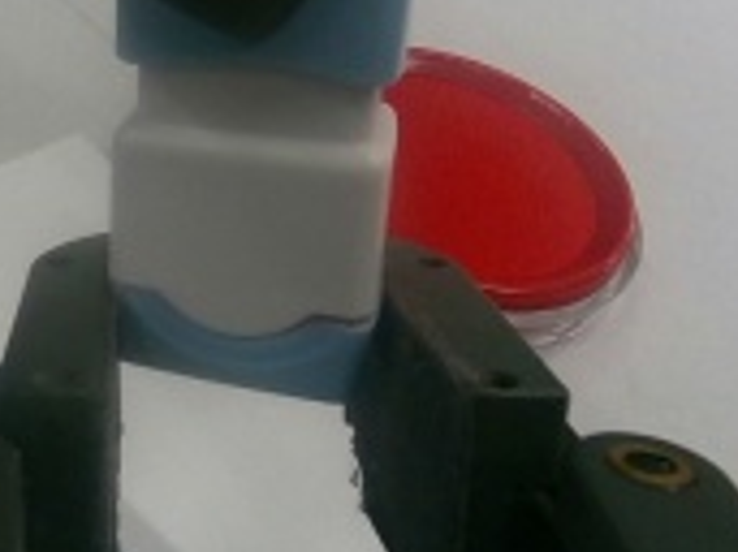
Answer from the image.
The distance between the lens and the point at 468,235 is 19 centimetres.
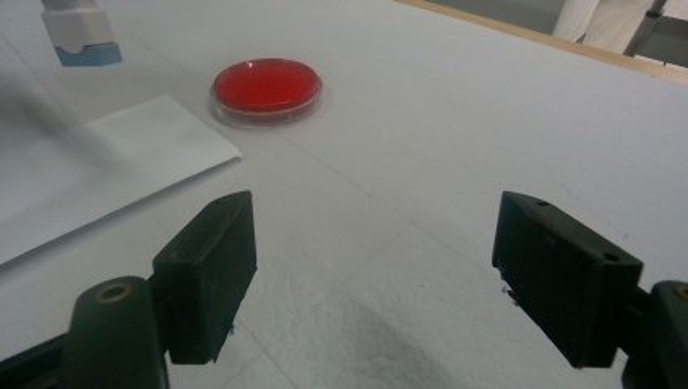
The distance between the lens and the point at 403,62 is 32 centimetres.
